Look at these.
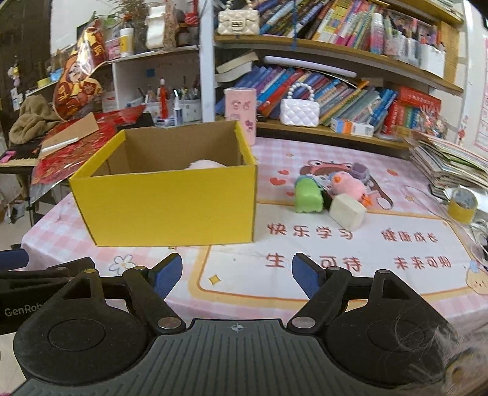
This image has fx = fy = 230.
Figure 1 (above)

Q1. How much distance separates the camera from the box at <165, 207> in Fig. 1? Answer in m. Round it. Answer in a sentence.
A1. The box at <165, 207> in Fig. 1 appears at a camera distance of 0.27 m.

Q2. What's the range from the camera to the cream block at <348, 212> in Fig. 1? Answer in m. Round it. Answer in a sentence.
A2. The scene depth at the cream block at <348, 212> in Fig. 1 is 0.32 m.

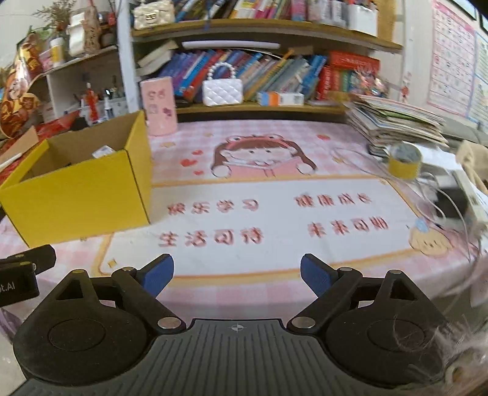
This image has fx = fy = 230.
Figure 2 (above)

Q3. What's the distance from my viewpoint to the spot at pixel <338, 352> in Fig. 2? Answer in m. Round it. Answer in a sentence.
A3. The camera sees the spot at pixel <338, 352> in Fig. 2 at a depth of 0.04 m.

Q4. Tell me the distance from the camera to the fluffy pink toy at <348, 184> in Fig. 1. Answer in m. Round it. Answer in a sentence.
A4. The scene depth at the fluffy pink toy at <348, 184> in Fig. 1 is 0.36 m.

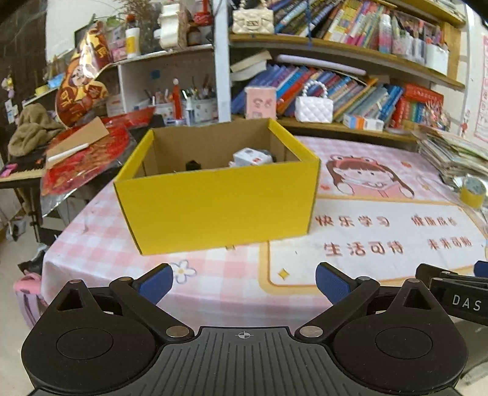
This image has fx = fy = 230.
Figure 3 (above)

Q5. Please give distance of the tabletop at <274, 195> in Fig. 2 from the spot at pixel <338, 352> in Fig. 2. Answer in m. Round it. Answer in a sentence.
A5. From the tabletop at <274, 195> in Fig. 2 to the spot at pixel <338, 352> in Fig. 2 it is 0.32 m.

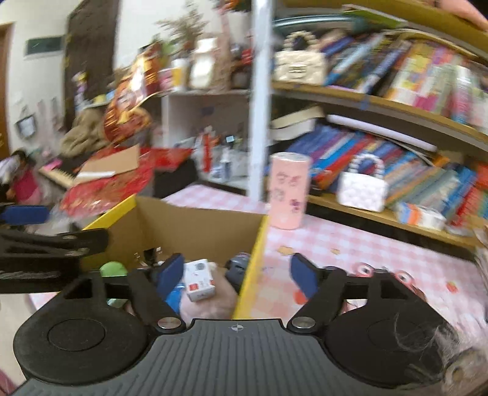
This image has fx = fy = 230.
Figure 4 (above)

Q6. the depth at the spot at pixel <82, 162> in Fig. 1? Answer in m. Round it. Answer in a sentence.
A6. In camera coordinates, the spot at pixel <82, 162> in Fig. 1 has a depth of 0.52 m.

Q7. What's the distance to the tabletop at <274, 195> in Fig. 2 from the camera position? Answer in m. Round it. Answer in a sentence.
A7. The tabletop at <274, 195> in Fig. 2 is at a depth of 0.36 m.

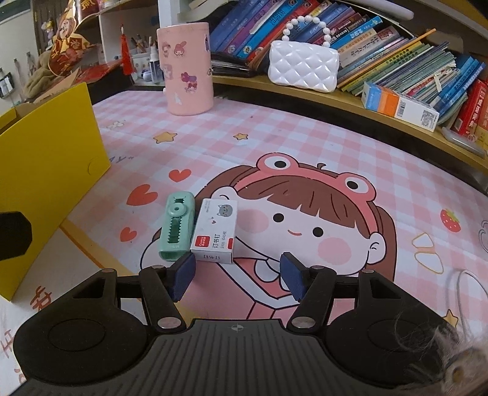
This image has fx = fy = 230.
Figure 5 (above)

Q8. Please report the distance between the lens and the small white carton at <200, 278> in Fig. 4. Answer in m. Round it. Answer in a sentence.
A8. From where the picture was taken, the small white carton at <200, 278> in Fig. 4 is about 0.25 m away.

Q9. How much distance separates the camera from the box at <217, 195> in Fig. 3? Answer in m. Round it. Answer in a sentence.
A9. The box at <217, 195> in Fig. 3 has a depth from the camera of 0.25 m.

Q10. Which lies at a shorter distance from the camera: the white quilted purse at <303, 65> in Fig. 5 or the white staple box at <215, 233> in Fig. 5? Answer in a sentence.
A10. Between the white quilted purse at <303, 65> in Fig. 5 and the white staple box at <215, 233> in Fig. 5, the one that comes first in depth is the white staple box.

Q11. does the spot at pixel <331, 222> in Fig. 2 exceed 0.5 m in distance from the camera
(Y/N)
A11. N

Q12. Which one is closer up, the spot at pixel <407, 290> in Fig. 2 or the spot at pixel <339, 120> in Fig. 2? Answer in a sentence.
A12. Weighing the spot at pixel <407, 290> in Fig. 2 against the spot at pixel <339, 120> in Fig. 2 for camera distance, the nearer is the spot at pixel <407, 290> in Fig. 2.

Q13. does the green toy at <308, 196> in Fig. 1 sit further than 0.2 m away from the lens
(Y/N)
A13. Y

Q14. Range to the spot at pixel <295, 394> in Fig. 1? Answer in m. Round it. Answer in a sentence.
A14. Along the camera's viewing axis, the spot at pixel <295, 394> in Fig. 1 is 0.03 m out.

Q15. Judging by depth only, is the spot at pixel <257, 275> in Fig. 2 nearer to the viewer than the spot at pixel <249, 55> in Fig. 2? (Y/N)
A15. Y

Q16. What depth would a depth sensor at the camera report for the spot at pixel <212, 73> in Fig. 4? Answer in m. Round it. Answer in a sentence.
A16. The photo places the spot at pixel <212, 73> in Fig. 4 at a depth of 0.52 m.

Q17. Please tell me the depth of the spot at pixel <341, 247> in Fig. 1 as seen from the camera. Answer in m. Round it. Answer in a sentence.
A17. The camera is separated from the spot at pixel <341, 247> in Fig. 1 by 0.30 m.

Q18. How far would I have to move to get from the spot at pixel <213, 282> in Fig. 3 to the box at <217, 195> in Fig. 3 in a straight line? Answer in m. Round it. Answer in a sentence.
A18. The box at <217, 195> in Fig. 3 lies at a distance from the spot at pixel <213, 282> in Fig. 3 of about 0.10 m.

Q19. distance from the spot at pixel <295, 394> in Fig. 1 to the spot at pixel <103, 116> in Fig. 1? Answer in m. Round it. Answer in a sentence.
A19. Measured in 3D, the distance from the spot at pixel <295, 394> in Fig. 1 to the spot at pixel <103, 116> in Fig. 1 is 0.95 m.

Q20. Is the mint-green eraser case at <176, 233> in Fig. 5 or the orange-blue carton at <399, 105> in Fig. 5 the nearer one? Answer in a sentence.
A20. Out of the mint-green eraser case at <176, 233> in Fig. 5 and the orange-blue carton at <399, 105> in Fig. 5, closest to the camera is the mint-green eraser case.

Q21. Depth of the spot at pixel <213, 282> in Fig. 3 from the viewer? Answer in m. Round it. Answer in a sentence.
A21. In camera coordinates, the spot at pixel <213, 282> in Fig. 3 has a depth of 0.26 m.

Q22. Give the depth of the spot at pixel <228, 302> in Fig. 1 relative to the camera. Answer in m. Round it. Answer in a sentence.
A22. The spot at pixel <228, 302> in Fig. 1 lies at roughly 0.24 m from the camera.

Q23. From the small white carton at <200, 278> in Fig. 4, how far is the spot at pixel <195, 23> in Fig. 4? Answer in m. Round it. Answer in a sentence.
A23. In the real scene, the small white carton at <200, 278> in Fig. 4 and the spot at pixel <195, 23> in Fig. 4 are separated by 0.84 m, point to point.

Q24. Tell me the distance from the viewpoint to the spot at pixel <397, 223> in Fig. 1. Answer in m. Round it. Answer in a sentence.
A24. Looking through the camera, the spot at pixel <397, 223> in Fig. 1 is about 0.35 m away.

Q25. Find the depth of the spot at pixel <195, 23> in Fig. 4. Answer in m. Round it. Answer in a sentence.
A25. The camera is separated from the spot at pixel <195, 23> in Fig. 4 by 0.63 m.

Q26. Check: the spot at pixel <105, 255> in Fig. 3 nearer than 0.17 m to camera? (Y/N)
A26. N

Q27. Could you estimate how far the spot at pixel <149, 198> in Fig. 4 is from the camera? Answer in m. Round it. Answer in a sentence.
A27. The spot at pixel <149, 198> in Fig. 4 has a depth from the camera of 0.37 m.

